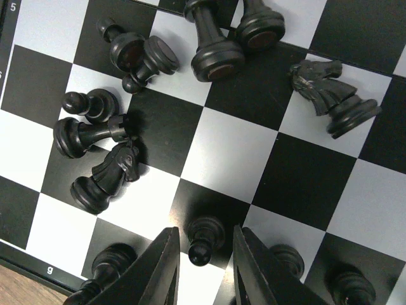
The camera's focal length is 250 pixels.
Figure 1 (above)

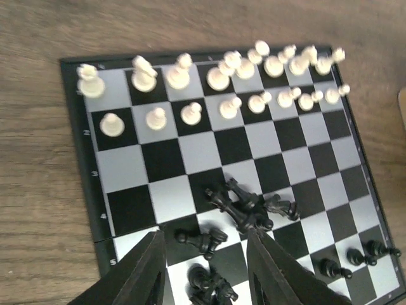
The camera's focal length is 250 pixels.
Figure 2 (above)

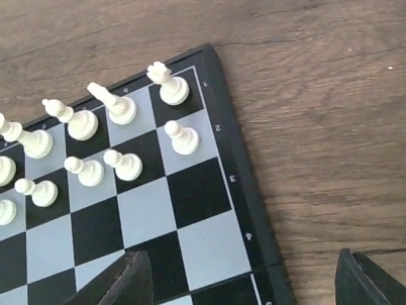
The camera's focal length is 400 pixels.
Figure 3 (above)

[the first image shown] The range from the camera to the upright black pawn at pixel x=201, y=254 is 3.4 inches.
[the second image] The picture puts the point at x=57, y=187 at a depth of 7.4 inches.
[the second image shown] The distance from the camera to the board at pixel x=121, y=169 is 7.4 inches.
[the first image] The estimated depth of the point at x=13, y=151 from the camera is 4.7 inches.
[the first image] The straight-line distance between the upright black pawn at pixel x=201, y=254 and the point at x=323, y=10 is 3.9 inches.
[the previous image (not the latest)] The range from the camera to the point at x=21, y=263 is 6.8 inches.
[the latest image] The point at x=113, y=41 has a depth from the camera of 11.9 inches.
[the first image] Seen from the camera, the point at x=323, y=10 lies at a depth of 3.6 inches.
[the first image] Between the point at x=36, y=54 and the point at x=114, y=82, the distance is 1.6 inches.
